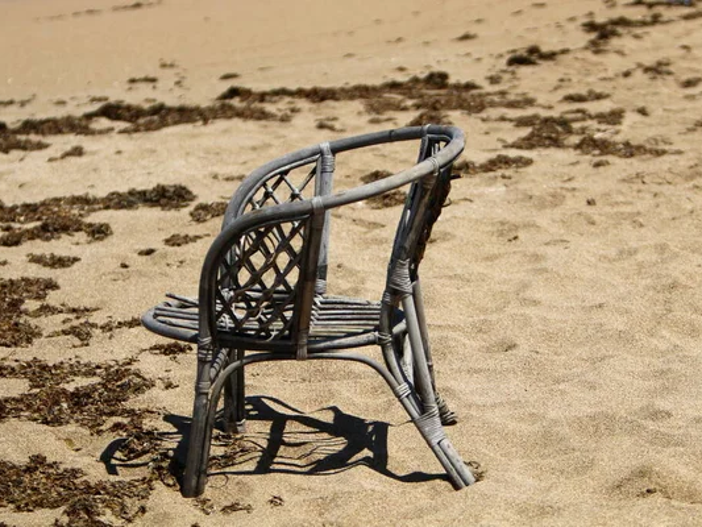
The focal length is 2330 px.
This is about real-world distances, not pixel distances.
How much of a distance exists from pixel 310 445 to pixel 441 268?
11.2 feet

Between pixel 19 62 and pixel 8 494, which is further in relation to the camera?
pixel 19 62

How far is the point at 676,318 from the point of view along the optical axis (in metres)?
9.15

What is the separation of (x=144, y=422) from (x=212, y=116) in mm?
9774

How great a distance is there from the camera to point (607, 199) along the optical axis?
1241cm

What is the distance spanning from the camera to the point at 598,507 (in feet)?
20.3

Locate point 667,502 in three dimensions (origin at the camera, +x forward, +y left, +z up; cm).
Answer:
(615, -83, -63)

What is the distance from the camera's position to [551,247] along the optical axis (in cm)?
1115

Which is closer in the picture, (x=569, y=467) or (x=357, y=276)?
(x=569, y=467)

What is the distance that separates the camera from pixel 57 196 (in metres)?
14.0

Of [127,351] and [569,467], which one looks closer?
[569,467]

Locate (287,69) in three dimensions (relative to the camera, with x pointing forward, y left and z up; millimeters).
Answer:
(22019, 597, 1834)

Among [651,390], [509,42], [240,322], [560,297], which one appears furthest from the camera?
[509,42]

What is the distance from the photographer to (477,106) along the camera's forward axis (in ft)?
55.9

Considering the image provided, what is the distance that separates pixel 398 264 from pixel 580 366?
191 cm

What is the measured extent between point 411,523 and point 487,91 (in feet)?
39.8

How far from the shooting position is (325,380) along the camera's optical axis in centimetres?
848

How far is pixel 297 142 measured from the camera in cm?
1558

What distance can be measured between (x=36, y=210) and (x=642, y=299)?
4967 millimetres

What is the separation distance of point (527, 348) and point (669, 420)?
1533 millimetres

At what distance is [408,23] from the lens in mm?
26559

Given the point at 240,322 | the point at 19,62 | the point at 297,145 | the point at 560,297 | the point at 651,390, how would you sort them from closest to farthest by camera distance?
the point at 240,322 → the point at 651,390 → the point at 560,297 → the point at 297,145 → the point at 19,62

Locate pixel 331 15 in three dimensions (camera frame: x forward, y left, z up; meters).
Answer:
(29.19, 0.25, 3.11)
